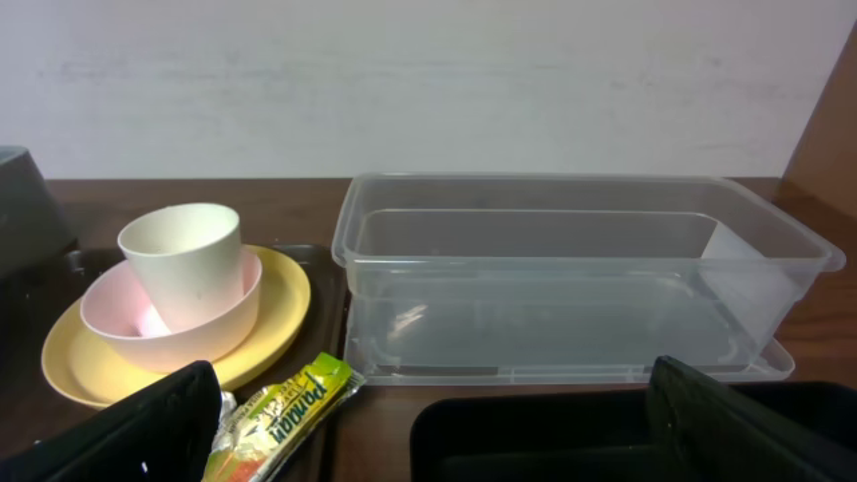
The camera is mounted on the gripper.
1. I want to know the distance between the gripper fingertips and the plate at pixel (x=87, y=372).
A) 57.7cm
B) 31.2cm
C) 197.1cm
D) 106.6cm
B)
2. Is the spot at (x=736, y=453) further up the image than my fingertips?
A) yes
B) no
B)
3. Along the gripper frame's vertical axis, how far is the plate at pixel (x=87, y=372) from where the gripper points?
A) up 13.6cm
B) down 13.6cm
B)
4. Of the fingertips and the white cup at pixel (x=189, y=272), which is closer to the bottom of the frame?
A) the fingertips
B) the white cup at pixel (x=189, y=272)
A)
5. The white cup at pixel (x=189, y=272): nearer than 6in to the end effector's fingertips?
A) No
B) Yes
A)
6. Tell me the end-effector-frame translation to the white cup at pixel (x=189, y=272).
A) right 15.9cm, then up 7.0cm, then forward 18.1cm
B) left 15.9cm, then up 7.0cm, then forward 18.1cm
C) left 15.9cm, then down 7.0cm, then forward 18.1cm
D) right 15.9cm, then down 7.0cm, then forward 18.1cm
C)
